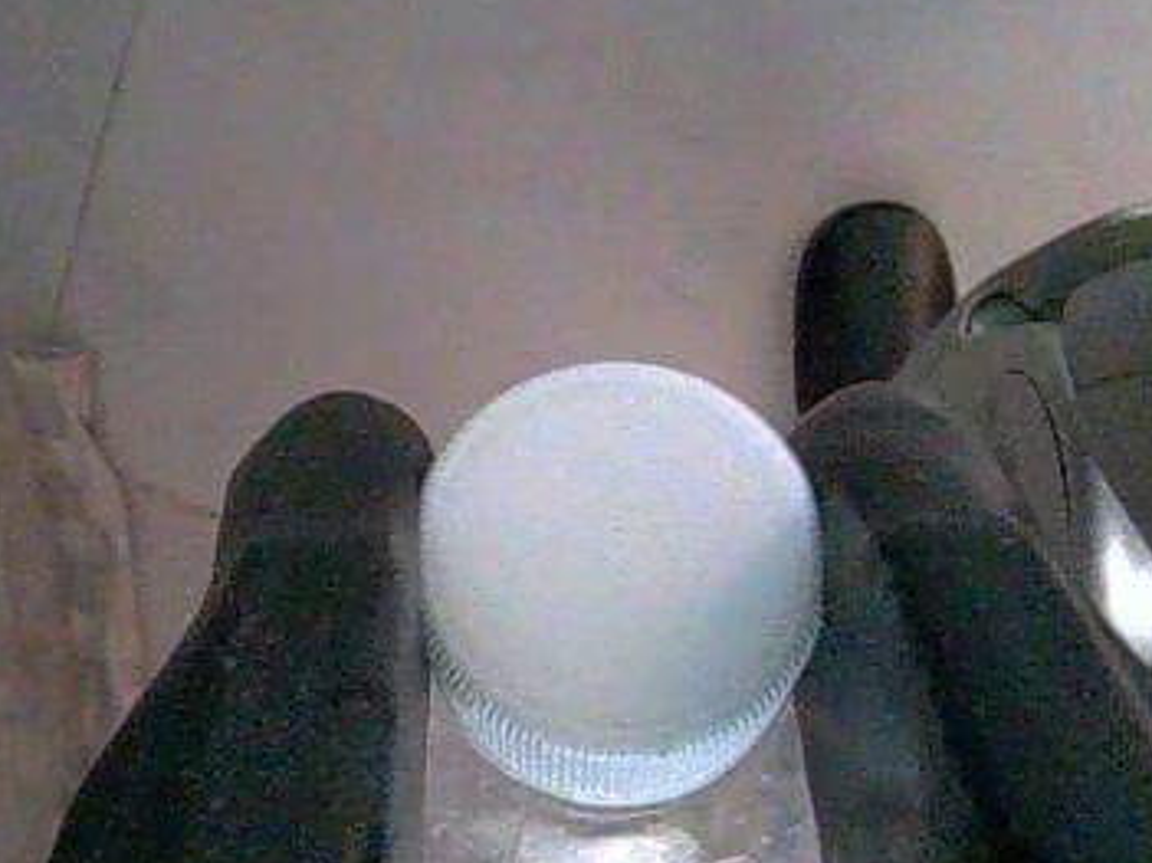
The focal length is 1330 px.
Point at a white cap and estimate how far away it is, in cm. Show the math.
Pixel: (618, 520)
Opposite edges: (620, 365), (620, 805)
Span in the image = 805 - 365 = 440 px
Actual span ≈ 3.0 cm
Depth = focal length · actual span / span in the image = 1330 · 3.0 / 440 = 9.1 cm
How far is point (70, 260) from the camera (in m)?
0.65
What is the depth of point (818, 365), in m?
0.59
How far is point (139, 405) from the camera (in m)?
0.66
